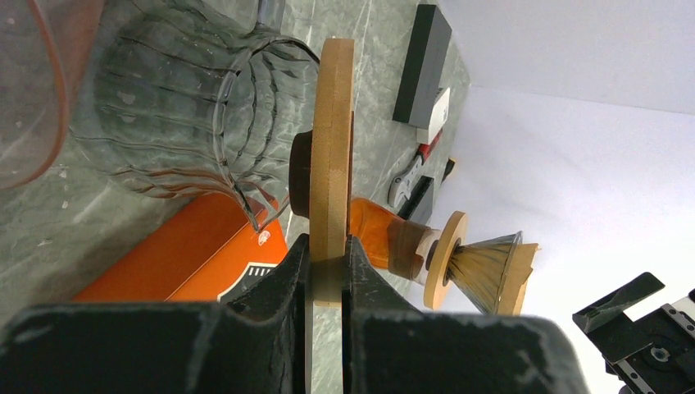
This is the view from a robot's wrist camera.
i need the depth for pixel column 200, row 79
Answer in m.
Looks like 0.139 m.

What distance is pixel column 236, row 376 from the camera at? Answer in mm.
35 mm.

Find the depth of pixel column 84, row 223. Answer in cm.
Depth: 18.8 cm.

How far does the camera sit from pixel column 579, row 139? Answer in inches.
About 31.7 in.

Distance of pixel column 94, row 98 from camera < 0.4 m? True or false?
true

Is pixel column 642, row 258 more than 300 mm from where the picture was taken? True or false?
true

